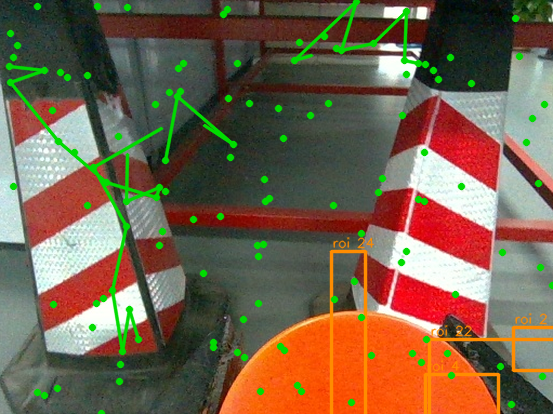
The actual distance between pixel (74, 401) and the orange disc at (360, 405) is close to 29.6 inches.
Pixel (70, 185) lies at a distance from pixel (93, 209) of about 1.7 inches.
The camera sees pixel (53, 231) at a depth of 24.8 inches.
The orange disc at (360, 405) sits 2.5 inches from the camera.
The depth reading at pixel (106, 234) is 25.0 inches.
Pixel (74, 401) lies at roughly 26.7 inches from the camera.
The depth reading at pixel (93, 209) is 24.4 inches.
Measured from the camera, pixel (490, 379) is 2.6 inches away.
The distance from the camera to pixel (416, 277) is 25.9 inches.
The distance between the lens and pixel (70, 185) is 23.9 inches.
